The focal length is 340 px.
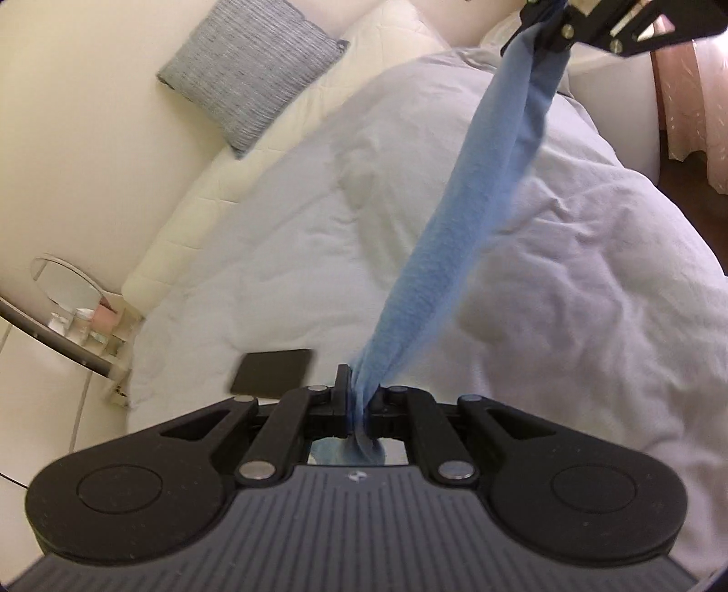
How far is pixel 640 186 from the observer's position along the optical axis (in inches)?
10.78

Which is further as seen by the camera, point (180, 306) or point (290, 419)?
point (180, 306)

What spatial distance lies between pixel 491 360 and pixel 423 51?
73.5 centimetres

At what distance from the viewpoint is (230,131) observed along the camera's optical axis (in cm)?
75.5

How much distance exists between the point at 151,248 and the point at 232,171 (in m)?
0.460

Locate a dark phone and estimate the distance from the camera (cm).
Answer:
[272, 373], 45.0 cm

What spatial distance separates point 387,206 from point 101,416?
6.428 feet

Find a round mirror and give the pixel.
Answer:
(63, 284)

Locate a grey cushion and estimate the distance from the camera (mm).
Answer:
(248, 68), 661 mm

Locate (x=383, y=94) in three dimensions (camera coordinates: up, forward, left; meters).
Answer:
(0.374, 0.561, -0.046)

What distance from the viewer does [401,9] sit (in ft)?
2.063

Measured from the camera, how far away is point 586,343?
0.783 ft

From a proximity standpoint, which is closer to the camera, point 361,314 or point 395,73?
point 361,314

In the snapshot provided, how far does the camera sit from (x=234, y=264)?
0.690 metres

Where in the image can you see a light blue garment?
(460, 246)

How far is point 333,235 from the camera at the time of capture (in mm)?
549

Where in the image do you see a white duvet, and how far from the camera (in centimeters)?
(568, 283), 27.3 centimeters

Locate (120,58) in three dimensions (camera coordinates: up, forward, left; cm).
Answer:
(71.0, 63.4, 72.3)

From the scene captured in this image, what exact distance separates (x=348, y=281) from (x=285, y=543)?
0.452 meters

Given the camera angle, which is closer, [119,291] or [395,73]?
[395,73]

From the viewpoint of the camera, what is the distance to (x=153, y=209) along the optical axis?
1.015m

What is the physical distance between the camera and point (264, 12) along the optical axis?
59.9cm
